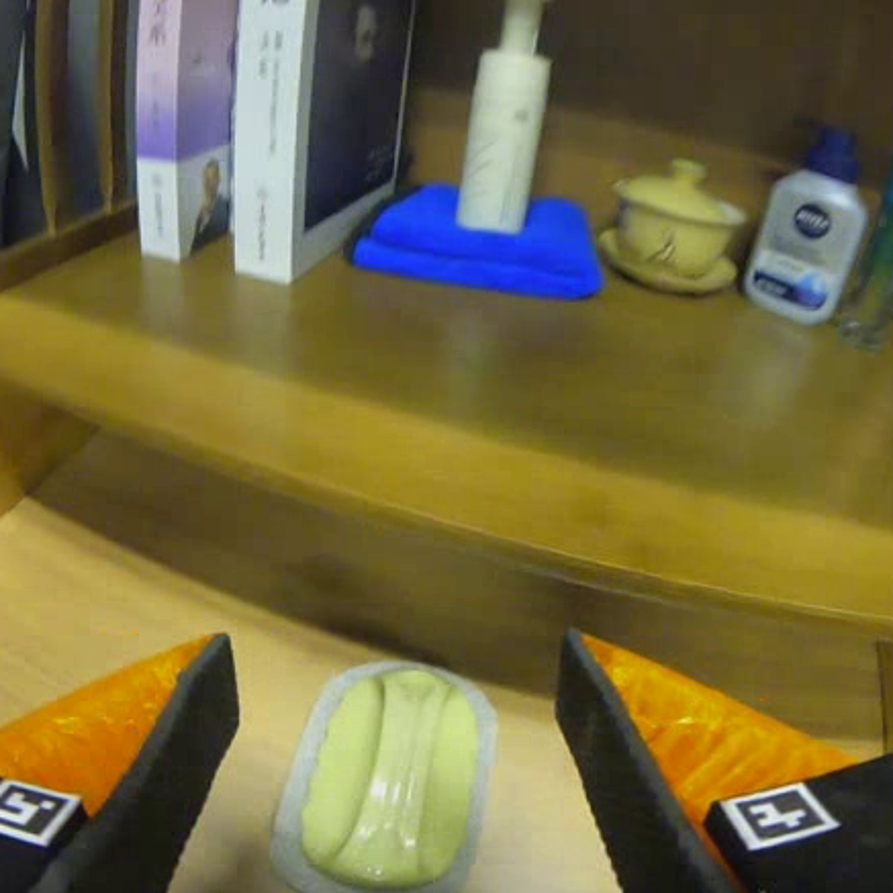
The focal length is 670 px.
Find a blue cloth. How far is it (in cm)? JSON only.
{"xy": [532, 262], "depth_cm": 34.5}
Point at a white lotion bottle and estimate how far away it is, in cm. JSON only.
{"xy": [505, 129], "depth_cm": 35.7}
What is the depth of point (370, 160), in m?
0.378
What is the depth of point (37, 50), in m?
0.262
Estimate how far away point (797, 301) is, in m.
0.357
